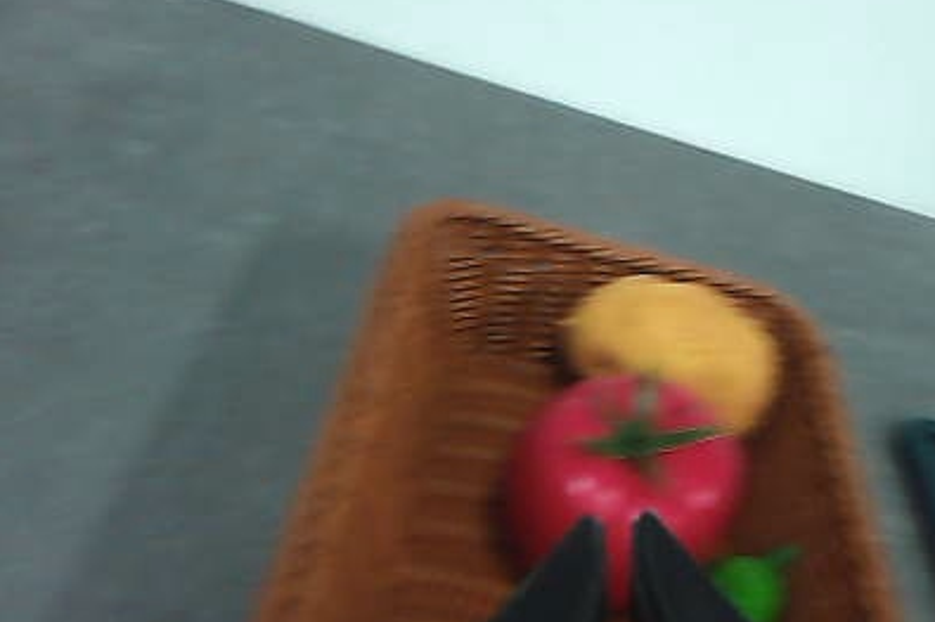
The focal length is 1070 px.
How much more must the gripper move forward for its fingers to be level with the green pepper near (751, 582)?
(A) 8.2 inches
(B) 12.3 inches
(A) 8.2 inches
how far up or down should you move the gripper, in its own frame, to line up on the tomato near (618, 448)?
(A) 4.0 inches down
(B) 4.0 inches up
(A) 4.0 inches down
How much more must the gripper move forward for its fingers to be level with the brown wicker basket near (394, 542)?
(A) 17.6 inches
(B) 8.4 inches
(B) 8.4 inches
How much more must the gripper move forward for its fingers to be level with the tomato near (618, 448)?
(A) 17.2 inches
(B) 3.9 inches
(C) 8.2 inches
(C) 8.2 inches
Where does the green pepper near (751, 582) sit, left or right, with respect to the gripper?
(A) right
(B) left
(A) right
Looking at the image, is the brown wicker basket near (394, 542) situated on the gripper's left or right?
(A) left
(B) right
(A) left
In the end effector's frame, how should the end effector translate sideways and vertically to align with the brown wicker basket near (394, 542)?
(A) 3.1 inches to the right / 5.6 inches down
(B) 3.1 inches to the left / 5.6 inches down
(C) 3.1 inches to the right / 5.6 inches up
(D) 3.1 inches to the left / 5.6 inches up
(B) 3.1 inches to the left / 5.6 inches down
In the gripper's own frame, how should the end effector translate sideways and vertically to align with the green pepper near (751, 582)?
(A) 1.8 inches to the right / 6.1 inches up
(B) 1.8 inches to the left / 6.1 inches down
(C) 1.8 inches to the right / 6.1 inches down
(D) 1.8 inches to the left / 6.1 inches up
(C) 1.8 inches to the right / 6.1 inches down
